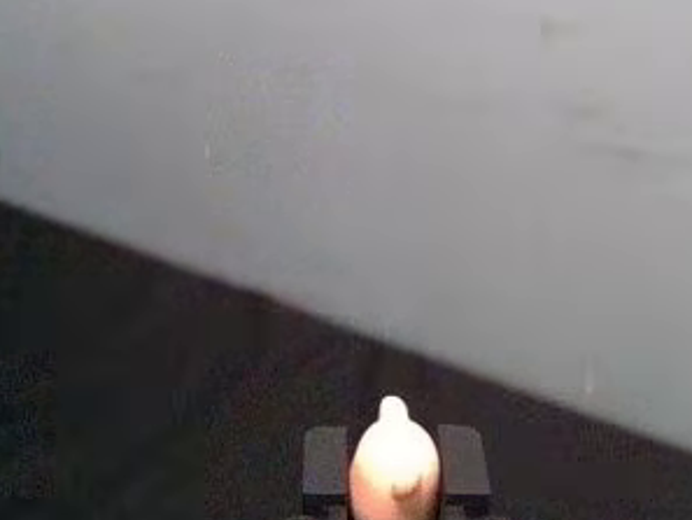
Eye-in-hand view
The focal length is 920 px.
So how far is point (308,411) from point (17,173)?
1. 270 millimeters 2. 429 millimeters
2.
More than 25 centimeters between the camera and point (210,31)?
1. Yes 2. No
1.
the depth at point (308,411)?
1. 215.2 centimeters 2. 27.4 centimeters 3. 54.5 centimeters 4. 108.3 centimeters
3.
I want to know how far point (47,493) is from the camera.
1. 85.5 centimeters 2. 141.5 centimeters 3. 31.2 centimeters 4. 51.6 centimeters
4.
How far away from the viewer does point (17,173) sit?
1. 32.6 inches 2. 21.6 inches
1.
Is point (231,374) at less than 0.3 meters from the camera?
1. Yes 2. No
2.
